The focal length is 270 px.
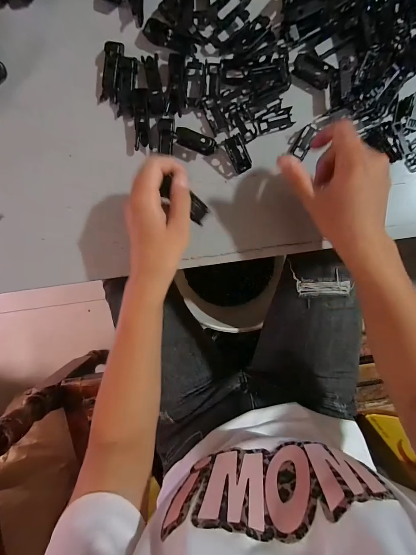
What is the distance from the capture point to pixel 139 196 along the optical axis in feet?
0.793

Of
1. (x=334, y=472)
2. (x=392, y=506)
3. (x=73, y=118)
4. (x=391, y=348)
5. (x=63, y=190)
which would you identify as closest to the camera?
(x=392, y=506)

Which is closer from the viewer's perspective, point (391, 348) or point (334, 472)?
point (334, 472)

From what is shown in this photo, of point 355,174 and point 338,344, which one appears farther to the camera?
point 338,344

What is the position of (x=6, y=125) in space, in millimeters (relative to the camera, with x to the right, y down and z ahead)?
(-254, -192, 335)

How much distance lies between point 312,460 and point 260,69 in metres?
0.409

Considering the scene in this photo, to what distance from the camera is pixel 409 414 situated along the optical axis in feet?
0.905

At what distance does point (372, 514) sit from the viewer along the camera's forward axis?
0.623ft

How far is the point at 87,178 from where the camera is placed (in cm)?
42.7

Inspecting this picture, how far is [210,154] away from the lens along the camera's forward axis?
0.316 meters

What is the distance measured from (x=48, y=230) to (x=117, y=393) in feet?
0.958

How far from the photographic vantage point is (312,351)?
16.73 inches

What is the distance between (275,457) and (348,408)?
0.809 feet

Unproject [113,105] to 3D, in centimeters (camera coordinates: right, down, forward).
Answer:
(-11.1, -20.3, 31.3)

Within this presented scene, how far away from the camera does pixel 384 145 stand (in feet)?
0.977

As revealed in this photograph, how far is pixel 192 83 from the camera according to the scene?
12.28 inches

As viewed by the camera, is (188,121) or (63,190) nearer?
(188,121)

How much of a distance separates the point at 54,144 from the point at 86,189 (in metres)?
0.075

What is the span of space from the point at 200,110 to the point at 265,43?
104 millimetres

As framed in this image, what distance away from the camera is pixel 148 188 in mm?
239

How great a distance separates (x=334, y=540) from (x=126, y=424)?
195 mm

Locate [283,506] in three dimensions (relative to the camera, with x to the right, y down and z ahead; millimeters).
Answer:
(62, 189, 219)

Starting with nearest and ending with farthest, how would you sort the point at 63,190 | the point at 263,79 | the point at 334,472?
the point at 334,472 < the point at 263,79 < the point at 63,190
